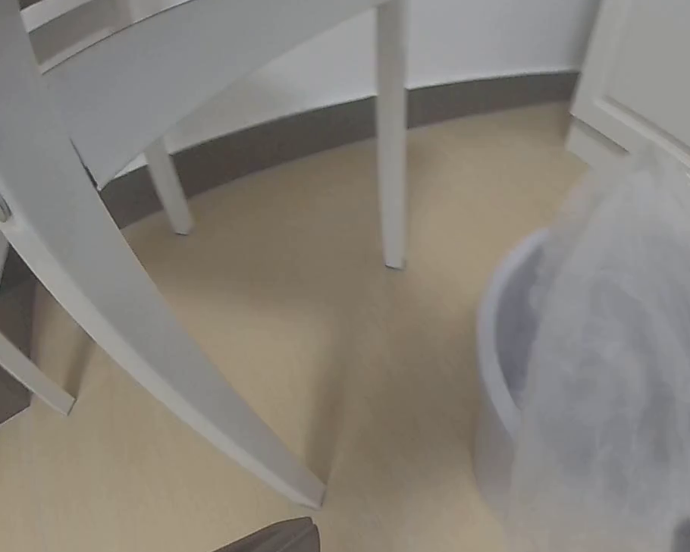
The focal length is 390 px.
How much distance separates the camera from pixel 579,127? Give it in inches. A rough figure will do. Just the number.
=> 28
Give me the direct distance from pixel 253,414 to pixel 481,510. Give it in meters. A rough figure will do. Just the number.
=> 0.25
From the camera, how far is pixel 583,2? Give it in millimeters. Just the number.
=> 740
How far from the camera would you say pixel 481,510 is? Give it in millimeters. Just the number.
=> 330
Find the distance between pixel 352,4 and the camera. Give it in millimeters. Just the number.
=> 240
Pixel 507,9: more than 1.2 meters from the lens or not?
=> no
